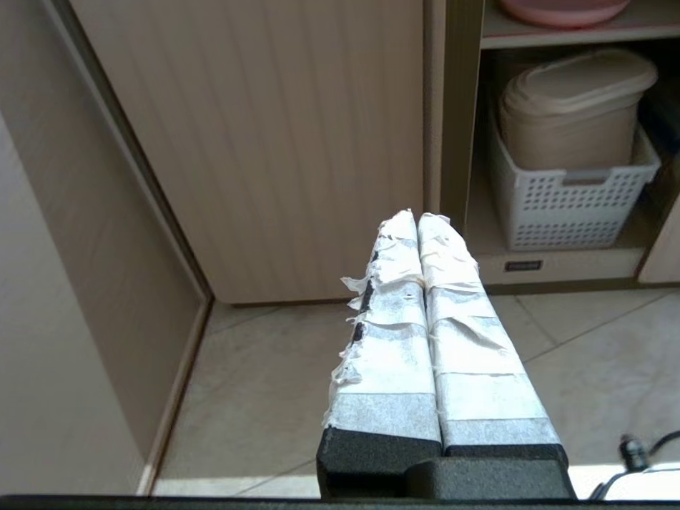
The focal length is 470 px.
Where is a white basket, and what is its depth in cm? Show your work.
Location: (563, 208)
Edge pixels: (493, 181), (639, 194)
Span in the image = sqrt((639 - 493)**2 + (194 - 181)**2) = 147 px
Actual span ~ 26.2 cm
Depth = focal length * actual span / span in the image = 470 * 26.2 / 147 = 83.8 cm
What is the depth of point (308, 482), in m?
0.73
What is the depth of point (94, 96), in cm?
61.8
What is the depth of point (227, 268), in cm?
86.3
